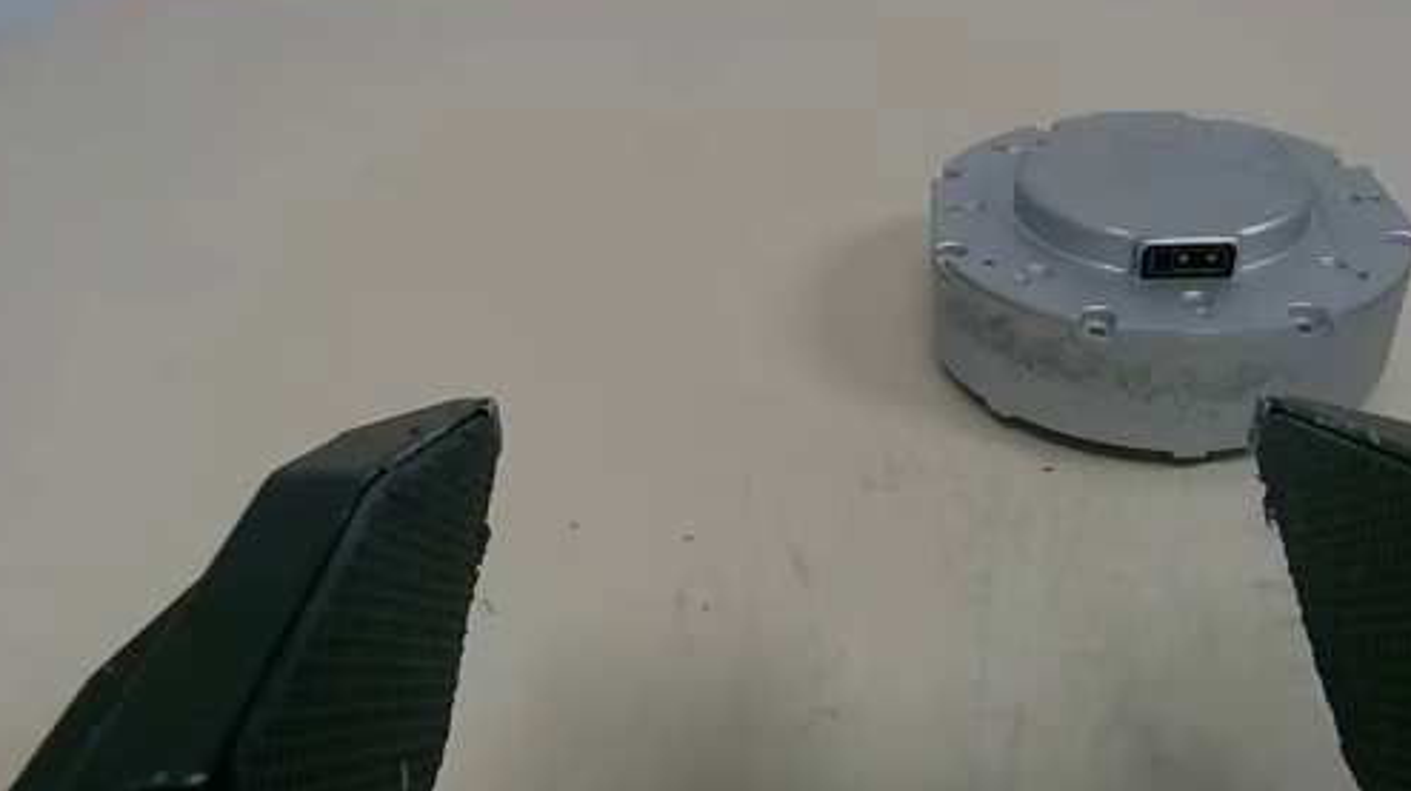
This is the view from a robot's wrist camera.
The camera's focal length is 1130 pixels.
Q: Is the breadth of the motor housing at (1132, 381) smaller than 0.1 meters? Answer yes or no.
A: yes
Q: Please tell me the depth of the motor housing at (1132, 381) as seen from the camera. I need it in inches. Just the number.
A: 7.0
